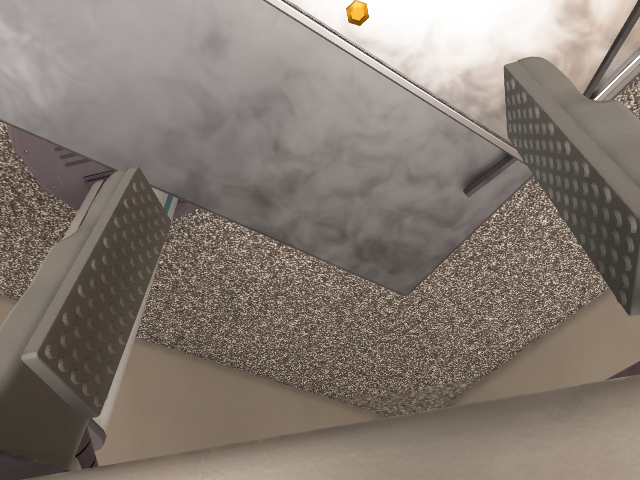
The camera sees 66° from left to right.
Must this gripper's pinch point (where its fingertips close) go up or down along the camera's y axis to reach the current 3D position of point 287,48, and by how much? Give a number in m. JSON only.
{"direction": "up", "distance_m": 0.197}

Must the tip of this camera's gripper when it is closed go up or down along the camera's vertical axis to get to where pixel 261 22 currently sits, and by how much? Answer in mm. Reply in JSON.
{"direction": "up", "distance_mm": 218}

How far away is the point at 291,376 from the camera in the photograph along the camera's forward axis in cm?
224.5

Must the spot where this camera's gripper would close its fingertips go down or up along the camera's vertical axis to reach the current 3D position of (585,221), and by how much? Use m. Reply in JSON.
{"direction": "down", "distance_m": 0.022}

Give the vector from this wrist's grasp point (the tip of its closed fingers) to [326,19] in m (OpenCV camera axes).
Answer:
(0.007, -0.213, 0.392)

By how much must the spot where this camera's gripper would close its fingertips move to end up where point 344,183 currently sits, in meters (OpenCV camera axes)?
(0.035, -0.054, 0.557)

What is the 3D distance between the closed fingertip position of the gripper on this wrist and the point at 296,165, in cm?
54.1

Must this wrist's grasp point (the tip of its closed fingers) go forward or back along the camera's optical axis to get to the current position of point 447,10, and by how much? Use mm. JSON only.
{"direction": "forward", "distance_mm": 390}

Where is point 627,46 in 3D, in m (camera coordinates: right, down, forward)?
(0.352, -0.221, 0.566)

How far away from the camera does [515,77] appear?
122 mm

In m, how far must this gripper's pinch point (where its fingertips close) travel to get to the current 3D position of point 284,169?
0.55

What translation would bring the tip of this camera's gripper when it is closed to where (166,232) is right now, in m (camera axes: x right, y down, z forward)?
(-0.047, 0.023, 0.008)

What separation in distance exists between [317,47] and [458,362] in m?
1.92

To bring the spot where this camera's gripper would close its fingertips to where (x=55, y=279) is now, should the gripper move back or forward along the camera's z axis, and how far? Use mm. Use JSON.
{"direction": "back", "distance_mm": 36}

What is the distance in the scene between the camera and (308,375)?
224.5 centimetres

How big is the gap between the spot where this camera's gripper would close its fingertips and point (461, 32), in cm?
48.1

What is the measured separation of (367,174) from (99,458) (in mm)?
1493

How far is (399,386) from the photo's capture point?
7.636 ft

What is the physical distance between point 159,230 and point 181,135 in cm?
52.8

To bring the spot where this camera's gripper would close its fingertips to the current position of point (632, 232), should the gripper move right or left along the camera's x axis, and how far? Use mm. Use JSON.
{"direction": "right", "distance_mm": 49}
